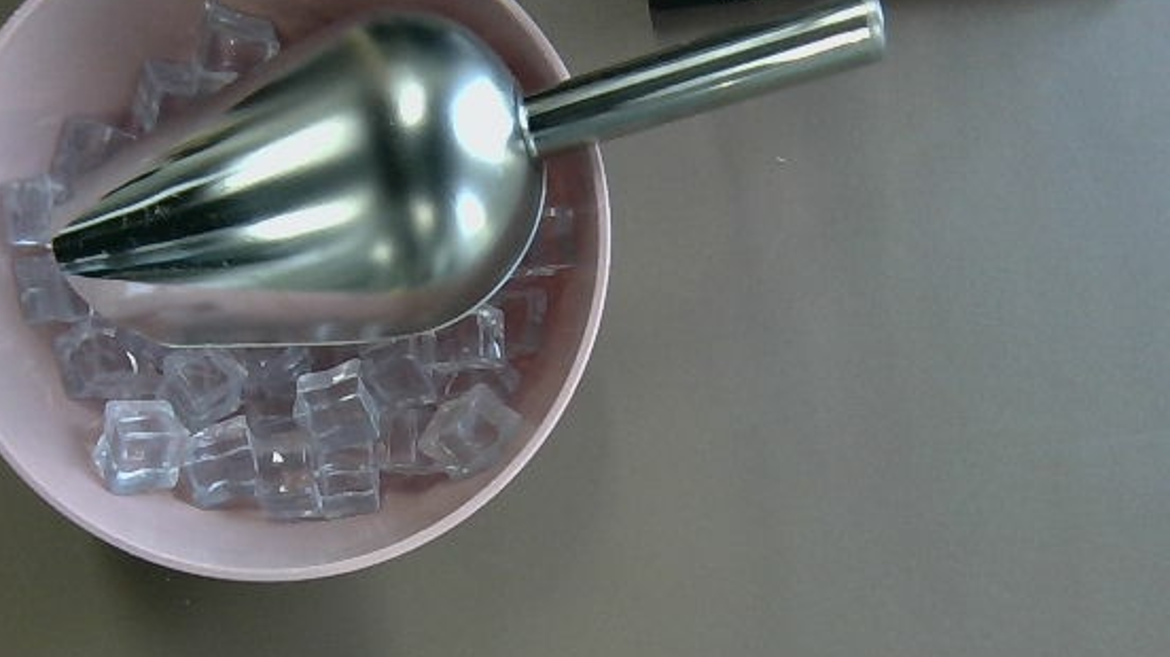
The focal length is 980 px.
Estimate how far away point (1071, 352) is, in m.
0.376
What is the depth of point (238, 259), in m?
0.283
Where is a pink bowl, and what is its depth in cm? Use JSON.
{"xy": [64, 56], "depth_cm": 30.2}
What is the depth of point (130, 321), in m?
0.307
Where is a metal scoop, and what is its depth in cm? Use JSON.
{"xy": [352, 193], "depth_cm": 27.2}
